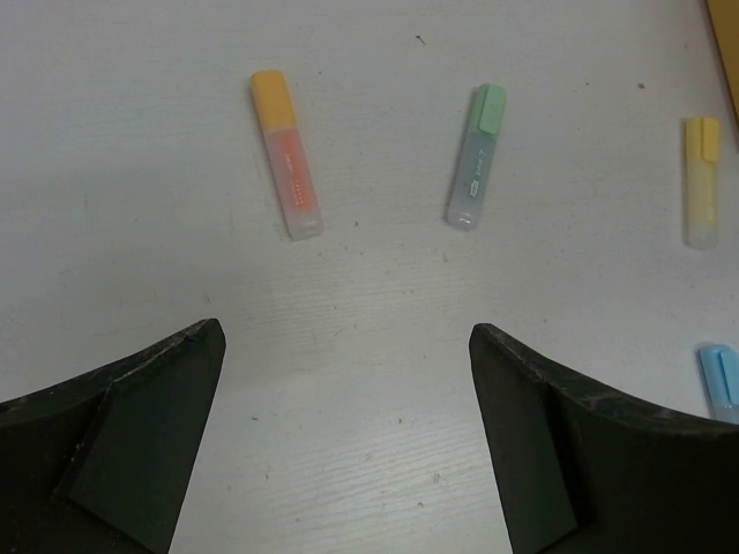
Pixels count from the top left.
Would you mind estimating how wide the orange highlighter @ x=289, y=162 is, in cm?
about 2.3 cm
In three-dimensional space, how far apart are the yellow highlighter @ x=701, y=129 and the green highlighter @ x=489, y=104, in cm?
about 20.0 cm
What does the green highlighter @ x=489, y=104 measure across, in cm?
about 2.3 cm
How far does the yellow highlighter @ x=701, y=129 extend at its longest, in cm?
about 11.5 cm
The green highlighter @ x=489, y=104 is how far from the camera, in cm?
about 34.0 cm
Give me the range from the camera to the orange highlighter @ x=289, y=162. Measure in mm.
about 302 mm
